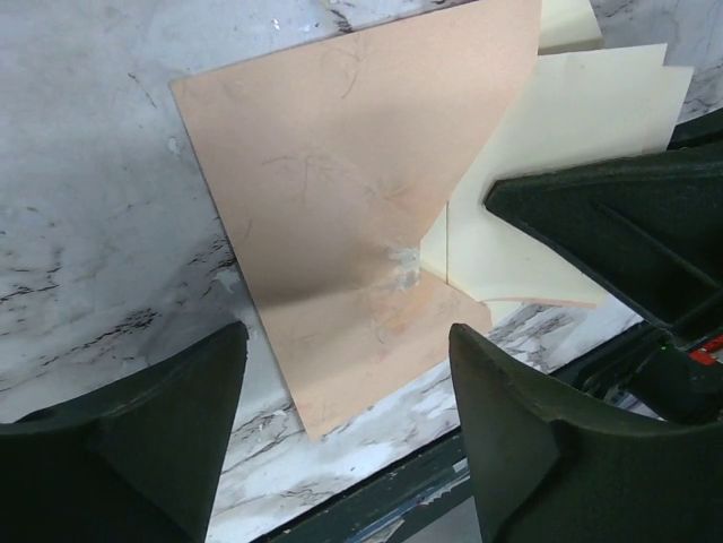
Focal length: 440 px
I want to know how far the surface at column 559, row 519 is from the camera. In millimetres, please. About 67 millimetres.
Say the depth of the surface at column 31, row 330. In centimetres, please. About 11.5 centimetres.
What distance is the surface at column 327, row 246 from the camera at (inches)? About 5.9 inches.
